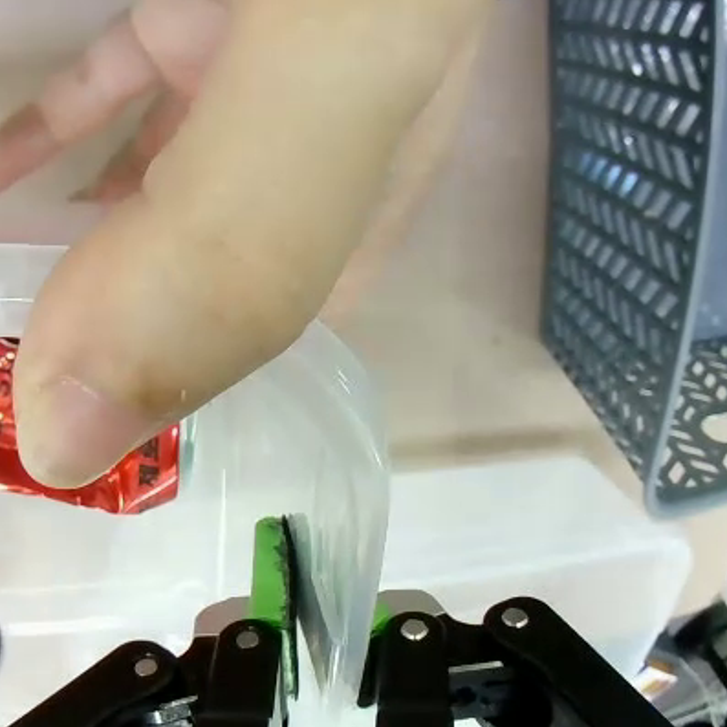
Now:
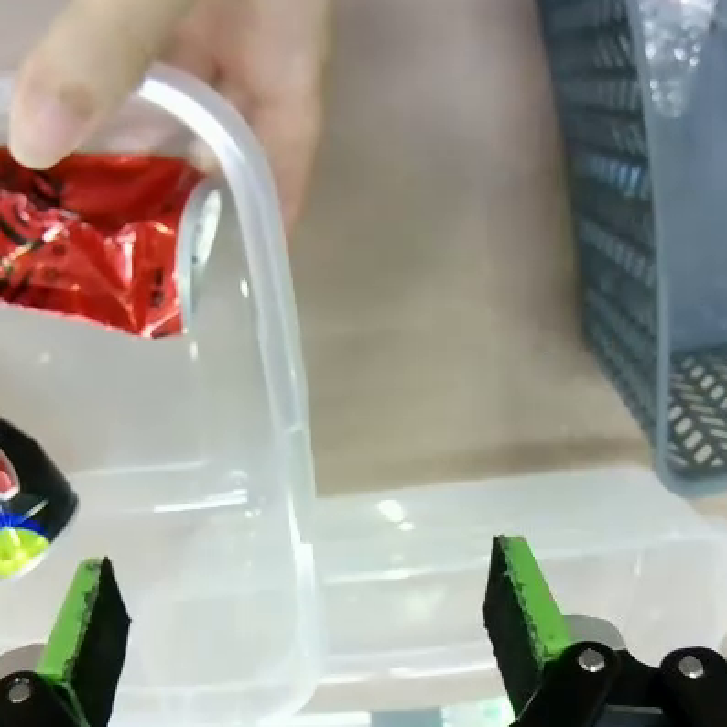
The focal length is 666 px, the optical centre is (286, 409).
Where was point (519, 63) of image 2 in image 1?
[519, 40]
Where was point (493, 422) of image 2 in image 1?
[441, 413]
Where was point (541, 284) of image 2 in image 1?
[507, 276]
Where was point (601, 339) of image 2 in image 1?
[570, 342]
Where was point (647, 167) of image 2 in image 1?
[691, 200]
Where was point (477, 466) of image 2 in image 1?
[419, 456]
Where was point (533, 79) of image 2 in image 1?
[532, 59]
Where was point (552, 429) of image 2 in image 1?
[498, 421]
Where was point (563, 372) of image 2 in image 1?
[517, 365]
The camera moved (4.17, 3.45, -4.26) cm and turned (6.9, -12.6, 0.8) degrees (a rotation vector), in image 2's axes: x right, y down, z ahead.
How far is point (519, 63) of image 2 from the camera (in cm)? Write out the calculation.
Same point in image 1: (519, 40)
Lens distortion: too large to triangulate
Depth by eye ≈ 28.5 cm
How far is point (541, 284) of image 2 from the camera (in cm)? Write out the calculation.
Same point in image 1: (507, 276)
Lens distortion: too large to triangulate
Depth by eye ≈ 33.4 cm
